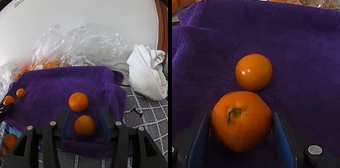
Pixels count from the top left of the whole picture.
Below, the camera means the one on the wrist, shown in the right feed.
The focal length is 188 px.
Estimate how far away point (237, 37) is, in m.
0.212
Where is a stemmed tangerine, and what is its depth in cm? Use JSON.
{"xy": [241, 120], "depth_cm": 10.2}
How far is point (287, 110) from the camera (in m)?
0.152
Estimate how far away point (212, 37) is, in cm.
18.4
